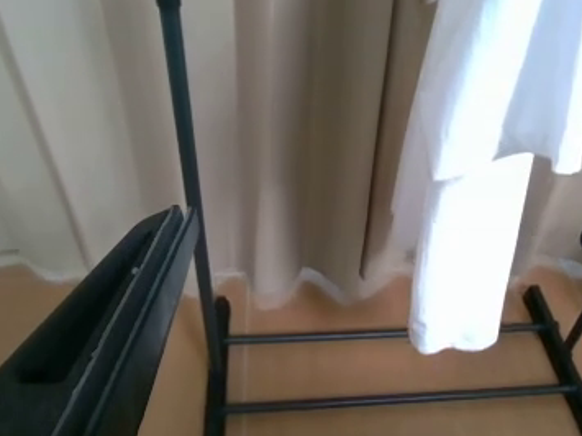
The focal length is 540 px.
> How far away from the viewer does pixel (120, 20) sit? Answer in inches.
35.8
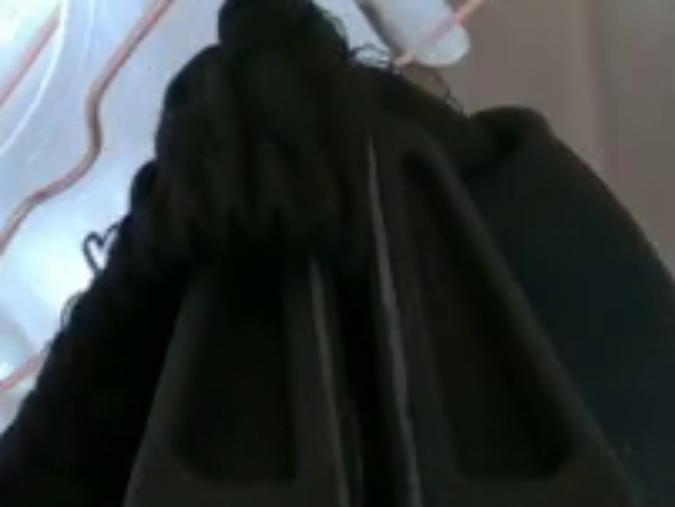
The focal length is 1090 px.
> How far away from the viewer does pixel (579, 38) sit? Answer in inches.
33.6
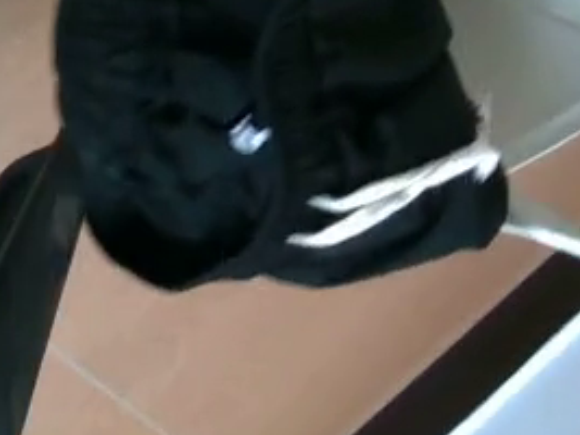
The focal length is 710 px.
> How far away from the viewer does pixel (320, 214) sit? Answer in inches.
12.1
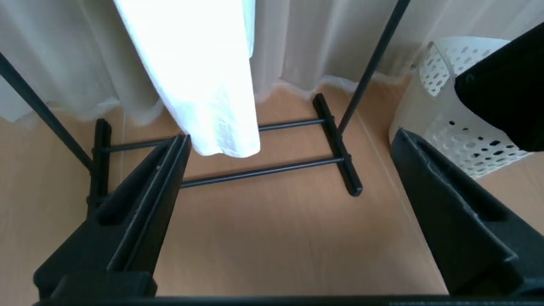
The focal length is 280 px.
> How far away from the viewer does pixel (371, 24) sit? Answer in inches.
35.4
